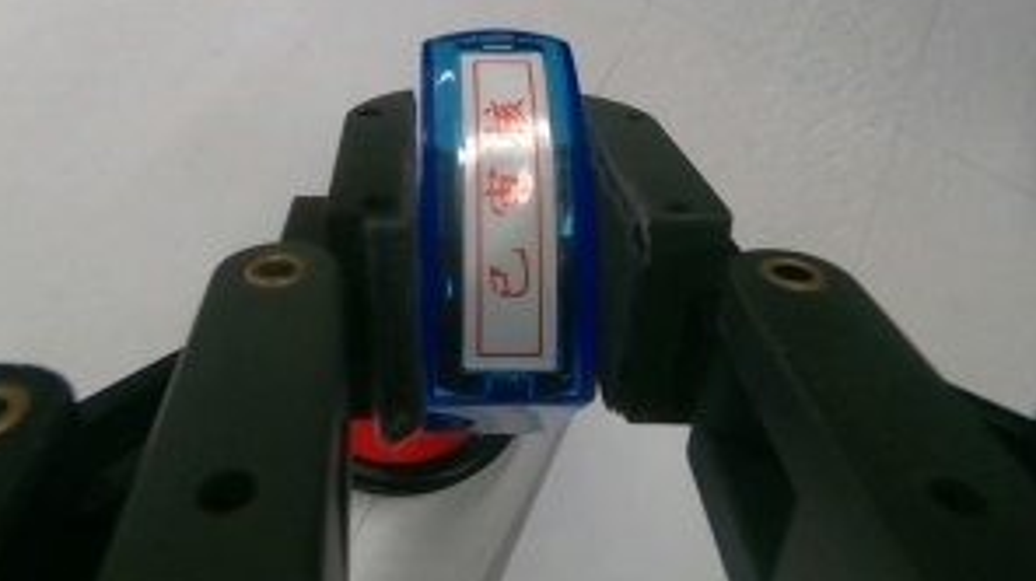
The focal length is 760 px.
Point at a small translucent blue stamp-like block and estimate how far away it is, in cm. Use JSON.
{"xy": [505, 145], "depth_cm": 10.2}
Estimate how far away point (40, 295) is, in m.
0.19
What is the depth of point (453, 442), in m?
0.17
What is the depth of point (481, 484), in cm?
18.3
